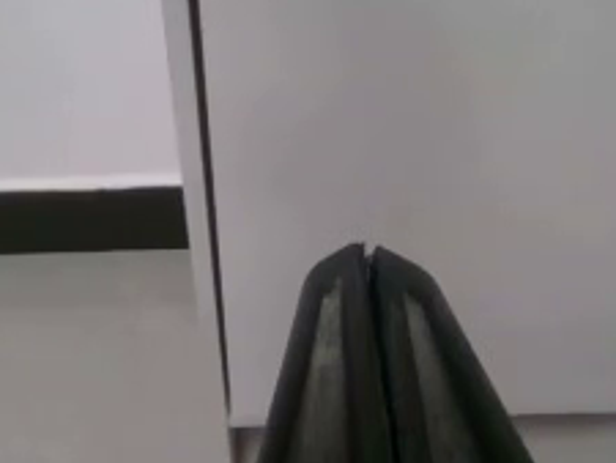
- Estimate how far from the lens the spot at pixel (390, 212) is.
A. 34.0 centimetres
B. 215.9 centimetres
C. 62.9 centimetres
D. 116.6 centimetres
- A.
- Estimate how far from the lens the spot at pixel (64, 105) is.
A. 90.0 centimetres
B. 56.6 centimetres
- B.
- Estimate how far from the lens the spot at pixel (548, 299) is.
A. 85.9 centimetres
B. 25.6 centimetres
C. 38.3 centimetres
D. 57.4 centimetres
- C.
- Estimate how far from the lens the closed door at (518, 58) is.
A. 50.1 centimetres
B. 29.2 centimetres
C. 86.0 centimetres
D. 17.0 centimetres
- B.
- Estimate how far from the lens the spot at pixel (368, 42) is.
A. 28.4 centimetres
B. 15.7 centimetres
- A.
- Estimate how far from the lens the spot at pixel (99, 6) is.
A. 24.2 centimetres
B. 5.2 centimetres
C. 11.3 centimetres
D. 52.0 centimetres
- D.
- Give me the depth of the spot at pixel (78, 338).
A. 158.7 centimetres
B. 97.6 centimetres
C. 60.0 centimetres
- C.
